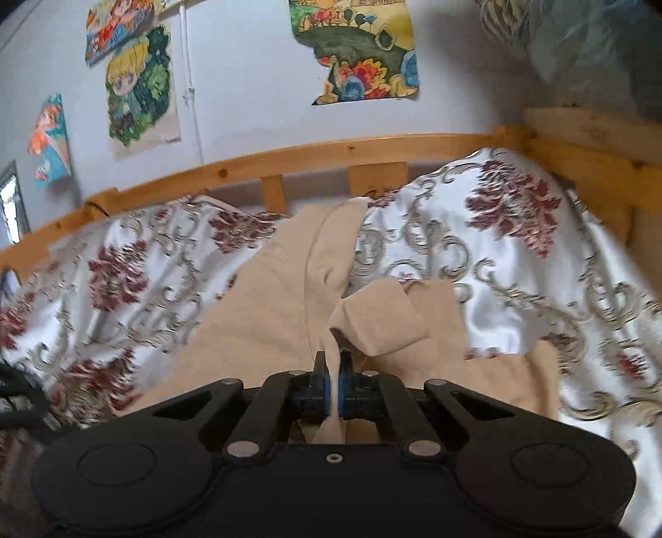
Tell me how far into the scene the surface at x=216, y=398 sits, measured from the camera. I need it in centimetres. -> About 8.1 centimetres
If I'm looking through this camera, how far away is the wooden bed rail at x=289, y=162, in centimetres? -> About 60.5 centimetres
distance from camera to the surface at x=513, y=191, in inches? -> About 15.0 inches
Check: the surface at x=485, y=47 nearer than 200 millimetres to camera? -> No
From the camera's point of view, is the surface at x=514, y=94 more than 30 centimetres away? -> Yes
